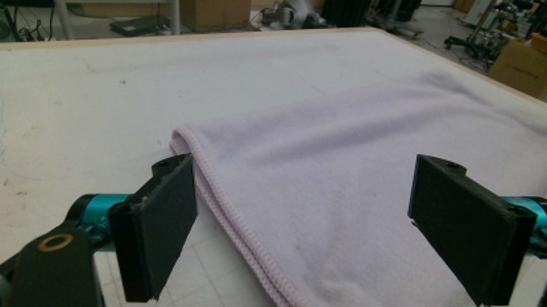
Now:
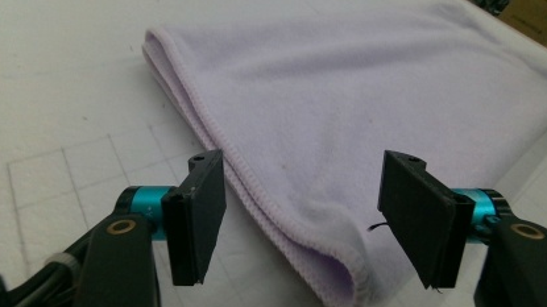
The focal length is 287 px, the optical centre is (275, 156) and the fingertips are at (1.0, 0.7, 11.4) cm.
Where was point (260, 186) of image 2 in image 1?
[277, 268]
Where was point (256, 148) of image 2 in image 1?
[272, 231]
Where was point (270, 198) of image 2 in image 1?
[287, 280]
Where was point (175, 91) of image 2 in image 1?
[199, 182]
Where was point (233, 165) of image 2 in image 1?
[253, 249]
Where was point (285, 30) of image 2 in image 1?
[291, 116]
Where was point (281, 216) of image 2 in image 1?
[298, 298]
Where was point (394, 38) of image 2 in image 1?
[391, 112]
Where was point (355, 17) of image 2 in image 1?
[353, 96]
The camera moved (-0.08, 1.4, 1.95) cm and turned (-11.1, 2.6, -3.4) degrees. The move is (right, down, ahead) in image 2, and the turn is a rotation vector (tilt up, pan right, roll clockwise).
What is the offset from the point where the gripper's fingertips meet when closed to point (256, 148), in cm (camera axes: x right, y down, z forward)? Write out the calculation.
In image 1: (272, 231)
Lens distortion: small
With the camera's turn undone = (272, 231) rotated by (11.1, -2.6, 3.4) degrees = (257, 173)
Parallax in y = 173 - 148 = 25 px
Pixels from centre = 173 - 156 = 17 px
Depth = (focal length * move down - pixels from centre * move ahead) / parallax = (287 * 1.4 - 17 * 1.95) / 25 = (401.8 - 33.15) / 25 = 368.65 / 25 = 14.7 cm
Right of the camera = (x - centre x) * depth / focal length = (256 - 275) * 14.7 / 287 = -1.0 cm
Down from the camera = (y - centre y) * depth / focal length = (148 - 156) * 14.7 / 287 = -0.4 cm
From the fingertips = (right, down, depth) - fingertips = (-1.0, -0.4, 14.7) - (1.0, 0.7, 11.4) = (-2.0, -1.1, 3.3) cm
Is that point where the fingertips would close? no
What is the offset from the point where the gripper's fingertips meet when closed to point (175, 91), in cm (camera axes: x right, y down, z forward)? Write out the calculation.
In image 1: (199, 182)
Lens distortion: small
With the camera's turn undone = (199, 182) rotated by (11.1, -2.6, 3.4) degrees = (185, 121)
Parallax in y = 121 - 91 = 30 px
Pixels from centre = 121 - 156 = -35 px
Depth = (focal length * move down - pixels from centre * move ahead) / parallax = (287 * 1.4 - (-35) * 1.95) / 30 = (401.8 - (-68.25)) / 30 = 470.05 / 30 = 15.7 cm
Right of the camera = (x - centre x) * depth / focal length = (175 - 275) * 15.7 / 287 = -5.5 cm
Down from the camera = (y - centre y) * depth / focal length = (91 - 156) * 15.7 / 287 = -3.6 cm
From the fingertips = (right, down, depth) - fingertips = (-5.5, -3.6, 15.7) - (1.0, 0.7, 11.4) = (-6.5, -4.3, 4.3) cm
Is that point where the fingertips would close? no
